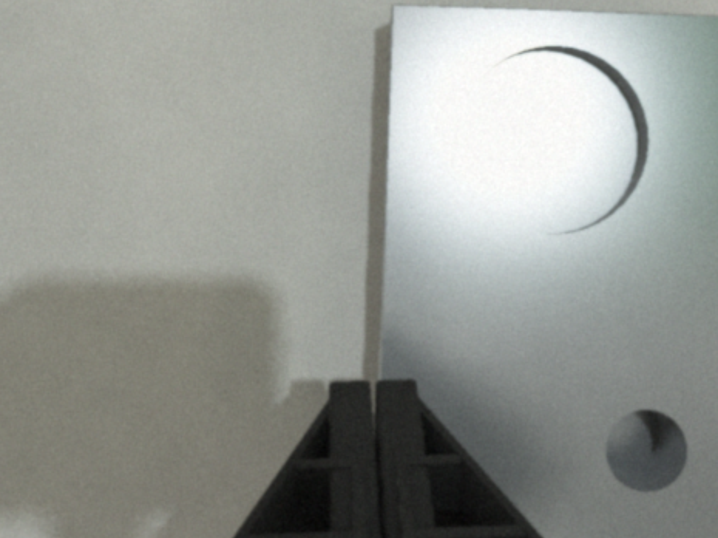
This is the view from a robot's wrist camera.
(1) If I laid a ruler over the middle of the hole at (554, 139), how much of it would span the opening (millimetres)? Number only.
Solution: 37
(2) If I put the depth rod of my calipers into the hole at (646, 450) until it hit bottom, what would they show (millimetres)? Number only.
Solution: 16
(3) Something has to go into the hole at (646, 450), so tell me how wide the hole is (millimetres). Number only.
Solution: 16
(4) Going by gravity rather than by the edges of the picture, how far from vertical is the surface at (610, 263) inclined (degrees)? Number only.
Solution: 90
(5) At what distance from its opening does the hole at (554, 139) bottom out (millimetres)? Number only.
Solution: 6
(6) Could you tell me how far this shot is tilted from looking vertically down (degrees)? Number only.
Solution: 4
